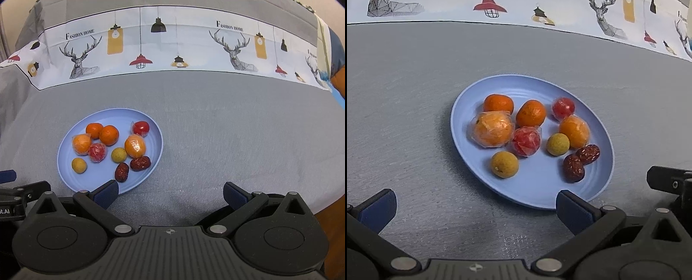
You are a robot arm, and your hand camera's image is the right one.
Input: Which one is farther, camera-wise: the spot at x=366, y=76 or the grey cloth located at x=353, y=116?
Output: the spot at x=366, y=76
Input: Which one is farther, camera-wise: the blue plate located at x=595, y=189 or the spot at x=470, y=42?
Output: the spot at x=470, y=42
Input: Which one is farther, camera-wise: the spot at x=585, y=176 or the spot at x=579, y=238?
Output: the spot at x=585, y=176
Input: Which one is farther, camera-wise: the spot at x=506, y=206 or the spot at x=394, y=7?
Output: the spot at x=394, y=7
